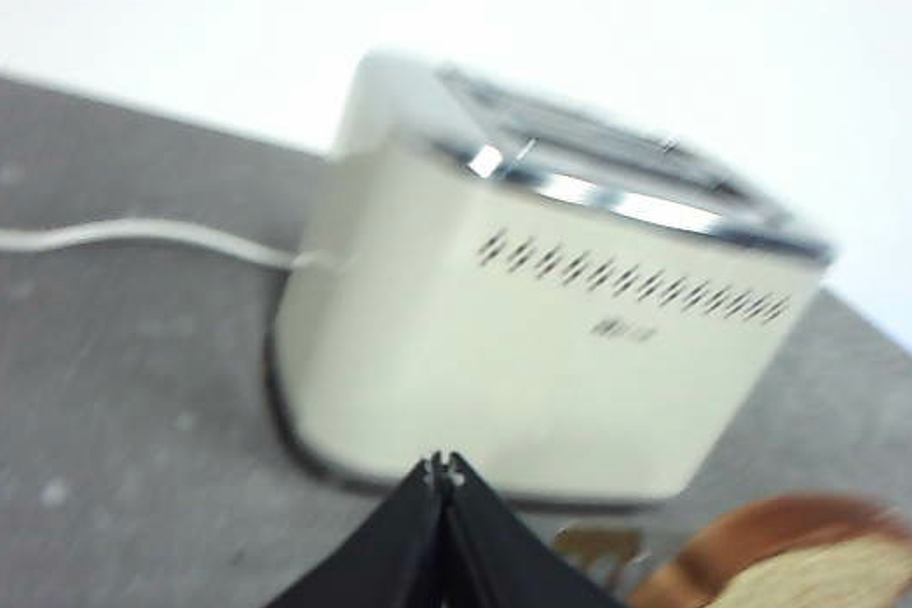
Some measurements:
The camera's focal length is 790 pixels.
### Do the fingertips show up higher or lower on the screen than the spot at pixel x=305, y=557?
The fingertips are higher in the photo.

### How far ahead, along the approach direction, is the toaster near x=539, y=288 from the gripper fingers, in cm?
20.1 centimetres forward.

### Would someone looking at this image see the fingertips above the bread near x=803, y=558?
Yep.

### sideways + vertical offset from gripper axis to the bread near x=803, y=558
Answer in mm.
The in-plane displacement from the gripper axis to the bread near x=803, y=558 amounts to 107 millimetres to the right and 77 millimetres down.

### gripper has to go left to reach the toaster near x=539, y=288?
nope

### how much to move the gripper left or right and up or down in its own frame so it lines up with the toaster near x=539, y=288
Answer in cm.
The gripper should go 4.1 centimetres to the right and 3.2 centimetres down.

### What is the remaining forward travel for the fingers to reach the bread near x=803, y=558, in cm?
Estimated 8.1 centimetres.

